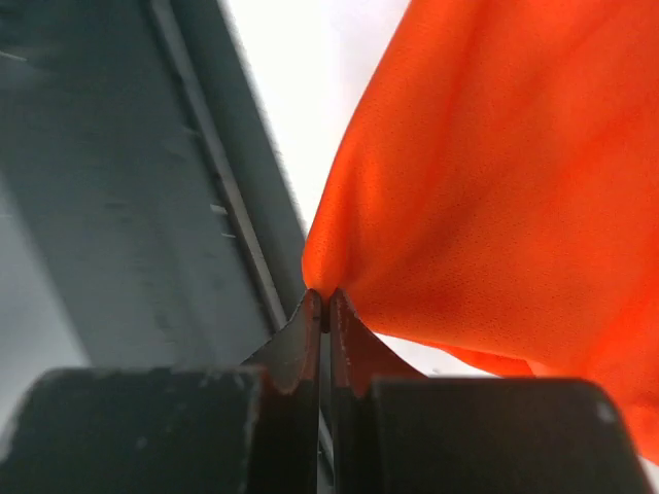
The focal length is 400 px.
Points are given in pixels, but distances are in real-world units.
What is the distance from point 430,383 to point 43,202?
0.860 feet

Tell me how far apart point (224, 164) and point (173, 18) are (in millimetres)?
71

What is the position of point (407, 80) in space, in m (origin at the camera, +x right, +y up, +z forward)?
(0.028, 0.063, 0.147)

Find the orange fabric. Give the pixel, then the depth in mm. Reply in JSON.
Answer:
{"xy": [494, 185], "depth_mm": 162}

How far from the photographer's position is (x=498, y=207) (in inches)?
6.41

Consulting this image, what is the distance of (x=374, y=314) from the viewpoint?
6.10 inches

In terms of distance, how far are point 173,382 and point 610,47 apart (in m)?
0.188

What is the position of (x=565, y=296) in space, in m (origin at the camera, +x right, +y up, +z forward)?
(0.098, -0.018, 0.166)

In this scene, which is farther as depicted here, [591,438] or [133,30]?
[133,30]

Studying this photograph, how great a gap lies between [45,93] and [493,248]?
0.772 feet

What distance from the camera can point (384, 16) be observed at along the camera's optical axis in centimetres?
16.7

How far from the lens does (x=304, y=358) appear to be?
3.30 inches

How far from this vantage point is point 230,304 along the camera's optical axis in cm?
21.7

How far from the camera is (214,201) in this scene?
0.204 m

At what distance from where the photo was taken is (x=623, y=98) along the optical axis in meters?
0.152

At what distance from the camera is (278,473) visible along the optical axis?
1.84 inches

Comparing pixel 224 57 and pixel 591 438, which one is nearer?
pixel 591 438
